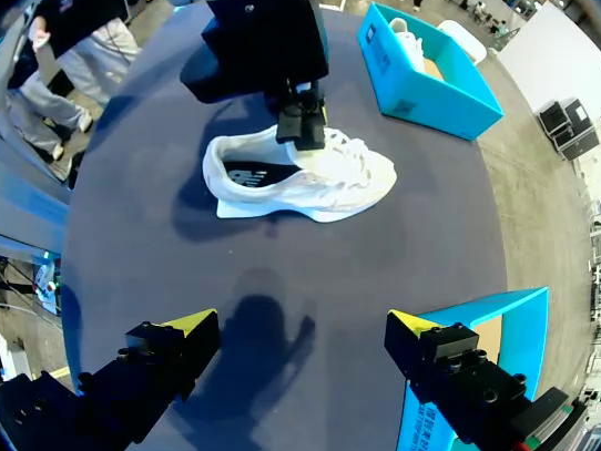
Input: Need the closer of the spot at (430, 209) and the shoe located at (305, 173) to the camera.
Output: shoe located at (305, 173)
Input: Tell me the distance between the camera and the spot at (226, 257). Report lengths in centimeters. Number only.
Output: 32.4
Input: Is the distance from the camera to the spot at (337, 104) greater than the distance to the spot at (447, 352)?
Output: Yes
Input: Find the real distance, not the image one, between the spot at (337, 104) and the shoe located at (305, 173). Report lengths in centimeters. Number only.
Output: 27.2
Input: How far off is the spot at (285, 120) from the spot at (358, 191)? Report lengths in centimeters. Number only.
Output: 19.4
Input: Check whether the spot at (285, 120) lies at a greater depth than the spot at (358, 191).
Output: No
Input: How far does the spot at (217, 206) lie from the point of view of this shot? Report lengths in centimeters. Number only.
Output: 32.1
